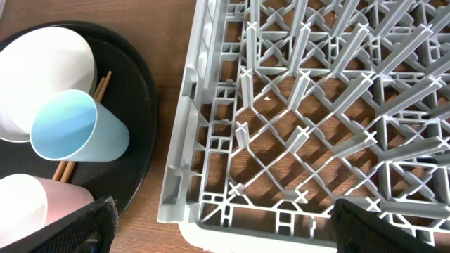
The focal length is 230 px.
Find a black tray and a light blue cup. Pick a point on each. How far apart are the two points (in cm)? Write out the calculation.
Black tray: at (111, 178), depth ≈ 30.0 cm
Light blue cup: at (79, 133), depth ≈ 28.3 cm
Offset across the image ≈ 6.8 cm
Depth offset = 30.0 − 28.3 = 1.7 cm
Total distance = √(offset across the image² + depth offset²) = √(6.8² + 1.7²) = 7.0 cm
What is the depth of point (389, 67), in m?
0.263
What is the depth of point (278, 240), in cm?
22.8
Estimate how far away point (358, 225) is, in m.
0.077
